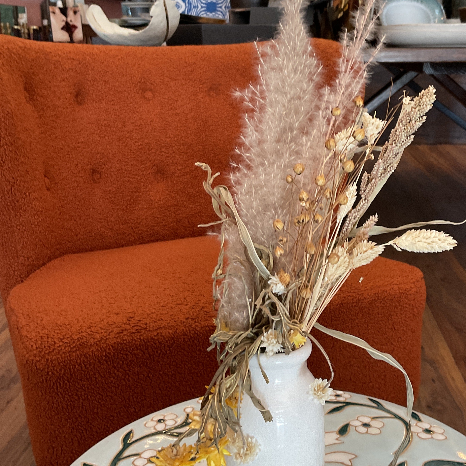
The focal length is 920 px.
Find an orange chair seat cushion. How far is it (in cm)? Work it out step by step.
Location: (170, 336)
Opposite edges: (16, 355), (420, 313)
Size in the image = sqrt((420 - 16)^2 + (355 - 313)^2) = 406 px
Physical size: about 57.8 cm
Depth = focal length * physical size / size in the image = 920 * 57.8 / 406 = 131.0 cm
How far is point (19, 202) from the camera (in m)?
1.39
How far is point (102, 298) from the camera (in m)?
1.31
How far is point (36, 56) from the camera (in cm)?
145.5
